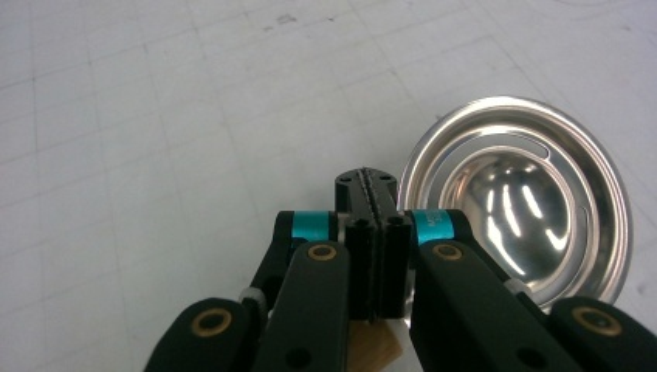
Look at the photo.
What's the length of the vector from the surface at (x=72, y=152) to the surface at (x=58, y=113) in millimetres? 22
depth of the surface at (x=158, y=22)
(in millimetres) 156
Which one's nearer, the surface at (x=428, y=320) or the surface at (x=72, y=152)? surface at (x=428, y=320)
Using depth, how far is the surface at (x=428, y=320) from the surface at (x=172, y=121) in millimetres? 118
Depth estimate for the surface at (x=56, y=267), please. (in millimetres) 110
